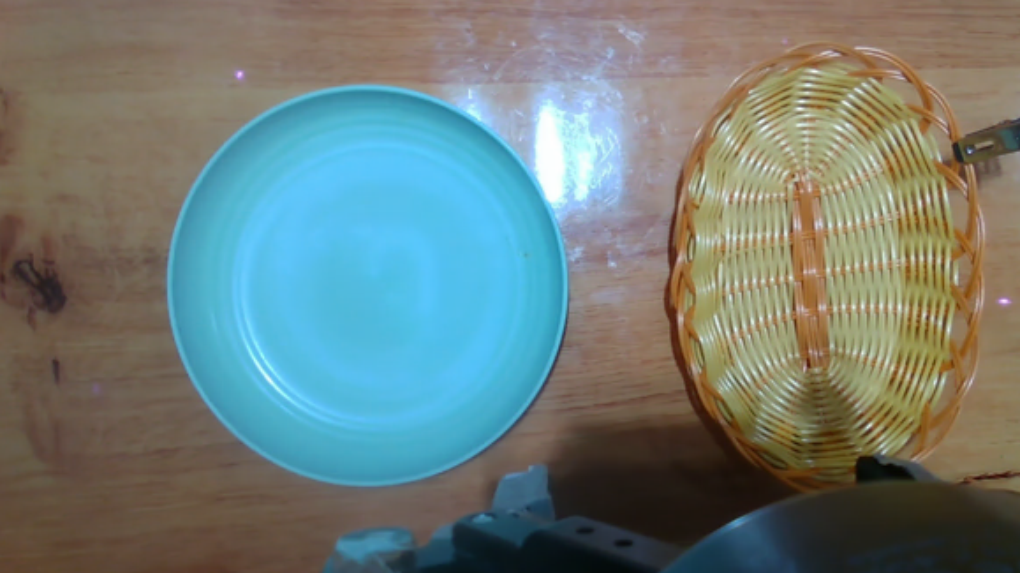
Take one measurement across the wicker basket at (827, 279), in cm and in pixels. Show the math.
True size ≈ 14.7 cm
Edges: (676, 263), (980, 271)
Size in pixels = sqrt((980 - 676)^2 + (271 - 263)^2) = 304 px
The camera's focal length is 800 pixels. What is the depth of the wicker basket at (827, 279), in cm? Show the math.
Distance = focal length * true size / size in pixels = 800 * 14.7 / 304 = 38.7 cm
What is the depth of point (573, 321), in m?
0.425
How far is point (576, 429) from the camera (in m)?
0.426
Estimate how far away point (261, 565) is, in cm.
42.7
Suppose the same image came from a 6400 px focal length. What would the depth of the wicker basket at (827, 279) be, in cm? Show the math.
Distance = focal length * true size / size in pixels = 6400 * 14.7 / 304 = 309.5 cm
